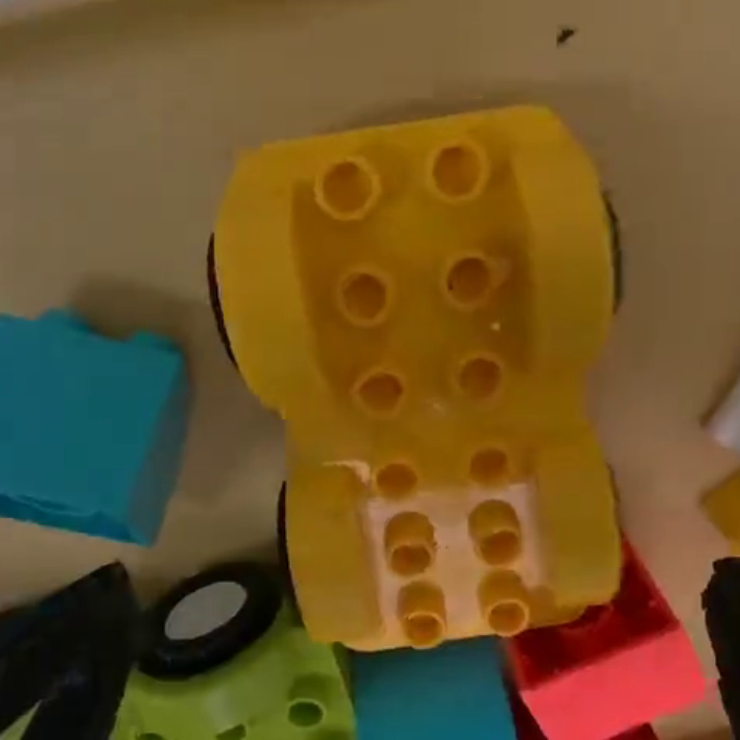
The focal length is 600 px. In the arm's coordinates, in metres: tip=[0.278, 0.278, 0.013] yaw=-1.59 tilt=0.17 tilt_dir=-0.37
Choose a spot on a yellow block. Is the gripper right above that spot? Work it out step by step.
Yellow block: at (417, 270)
Going straight down, the gripper lands at: (421, 558)
Error right in the picture ≈ 0.000 m
Error up in the picture ≈ 0.049 m
Picture right, in the arm's axes = (cos(yaw), sin(yaw)) = (cos(-1.59), sin(-1.59)) = (-0.019, -1.000)
Picture up, in the arm's axes = (-sin(yaw), cos(yaw)) = (1.000, -0.019)
Move = error right × picture right + error up × picture up = 0.000 × (-0.019, -1.000) + 0.049 × (1.000, -0.019) = (0.049, -0.001) m
Goal = tip + move = (0.278, 0.278) + (0.049, -0.001) = (0.327, 0.277) m
Length of the move = √(0.049² + (-0.001)²) = 0.049 m
Lined up (within 0.02 m)? 0.049 ≥ 0.02, so no
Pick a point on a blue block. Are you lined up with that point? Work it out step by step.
Blue block: at (57, 430)
Going straight down, the gripper lands at: (421, 558)
Error right in the picture ≈ -0.058 m
Error up in the picture ≈ 0.024 m
Picture right, in the arm's axes = (cos(yaw), sin(yaw)) = (cos(-1.59), sin(-1.59)) = (-0.019, -1.000)
Picture up, in the arm's axes = (-sin(yaw), cos(yaw)) = (1.000, -0.019)
Move = error right × picture right + error up × picture up = -0.058 × (-0.019, -1.000) + 0.024 × (1.000, -0.019) = (0.025, 0.058) m
Goal = tip + move = (0.278, 0.278) + (0.025, 0.058) = (0.303, 0.336) m
Length of the move = √(0.025² + 0.058²) = 0.063 m
Lined up (within 0.02 m)? 0.063 ≥ 0.02, so no
